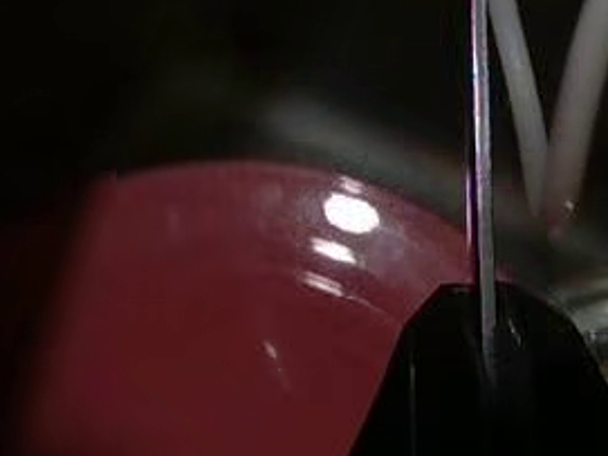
The camera sees the surface at 241,185 at a depth of 318 millimeters.
Comparing how far the surface at 171,205 and the surface at 236,66 are from the camera, the nearer is the surface at 171,205.
The camera's distance to the surface at 209,176 comes out to 318 millimeters.
The surface at 409,228 lies at roughly 319 millimeters from the camera.
The estimated depth of the surface at 283,59 from the camera is 406 millimeters.
The distance between the lens and the surface at 290,360 is 290 millimeters.
